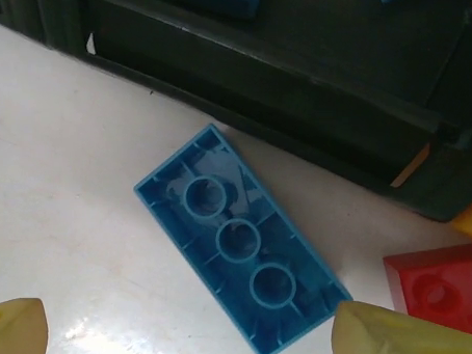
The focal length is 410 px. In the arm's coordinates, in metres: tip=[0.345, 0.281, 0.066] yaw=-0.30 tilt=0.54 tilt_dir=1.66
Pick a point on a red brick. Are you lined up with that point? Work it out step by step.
Red brick: at (462, 289)
Spot straight below the gripper: (209, 291)
Error right in the picture ≈ 0.068 m
Error up in the picture ≈ 0.004 m
Picture right, in the arm's axes = (cos(yaw), sin(yaw)) = (cos(-0.30), sin(-0.30)) = (0.955, -0.296)
Picture up, in the arm's axes = (-sin(yaw), cos(yaw)) = (0.296, 0.955)
Move = error right × picture right + error up × picture up = 0.068 × (0.955, -0.296) + 0.004 × (0.296, 0.955) = (0.066, -0.016) m
New position = tip + move = (0.345, 0.281) + (0.066, -0.016) = (0.411, 0.265) m
Length of the move = √(0.066² + (-0.016)²) = 0.068 m
Lined up (within 0.02 m)? 0.068 ≥ 0.02, so no
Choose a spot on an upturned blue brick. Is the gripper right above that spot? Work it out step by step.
Upturned blue brick: at (243, 242)
Spot straight below the gripper: (209, 291)
Error right in the picture ≈ 0.009 m
Error up in the picture ≈ 0.014 m
Picture right, in the arm's axes = (cos(yaw), sin(yaw)) = (cos(-0.30), sin(-0.30)) = (0.955, -0.296)
Picture up, in the arm's axes = (-sin(yaw), cos(yaw)) = (0.296, 0.955)
Move = error right × picture right + error up × picture up = 0.009 × (0.955, -0.296) + 0.014 × (0.296, 0.955) = (0.013, 0.011) m
New position = tip + move = (0.345, 0.281) + (0.013, 0.011) = (0.358, 0.292) m
Length of the move = √(0.013² + 0.011²) = 0.017 m
Lined up (within 0.02 m)? 0.017 < 0.02, so yes
